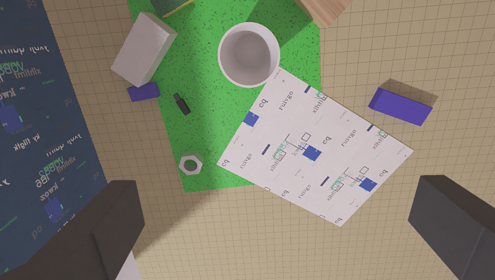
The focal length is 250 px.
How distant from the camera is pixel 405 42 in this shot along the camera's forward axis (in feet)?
1.262

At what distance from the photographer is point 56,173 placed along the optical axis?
25.10 inches

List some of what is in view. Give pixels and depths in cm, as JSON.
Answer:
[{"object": "block", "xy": [143, 49], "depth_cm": 35.0}, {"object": "nut", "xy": [189, 167], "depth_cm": 46.7}, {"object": "cup", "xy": [248, 55], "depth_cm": 39.0}, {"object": "plug", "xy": [181, 104], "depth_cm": 41.6}]

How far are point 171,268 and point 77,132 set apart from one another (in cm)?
46.6

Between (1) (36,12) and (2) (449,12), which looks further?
(1) (36,12)

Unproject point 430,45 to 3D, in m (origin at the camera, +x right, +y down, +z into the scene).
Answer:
(0.280, -0.146, 0.386)

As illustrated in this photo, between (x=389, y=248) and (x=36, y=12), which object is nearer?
(x=389, y=248)

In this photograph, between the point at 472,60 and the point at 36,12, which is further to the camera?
the point at 36,12

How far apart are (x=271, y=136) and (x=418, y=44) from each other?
0.267 m

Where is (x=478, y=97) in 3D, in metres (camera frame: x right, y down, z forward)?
(0.383, -0.071, 0.417)

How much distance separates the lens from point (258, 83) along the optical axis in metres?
0.331

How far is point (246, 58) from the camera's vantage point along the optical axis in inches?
15.42

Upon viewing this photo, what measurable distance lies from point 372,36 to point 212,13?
245mm

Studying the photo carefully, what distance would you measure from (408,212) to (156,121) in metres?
0.530

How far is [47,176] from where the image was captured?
609 millimetres

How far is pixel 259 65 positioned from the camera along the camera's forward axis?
386 mm

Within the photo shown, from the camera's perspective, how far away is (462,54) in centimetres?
39.0

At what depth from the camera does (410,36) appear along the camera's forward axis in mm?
380
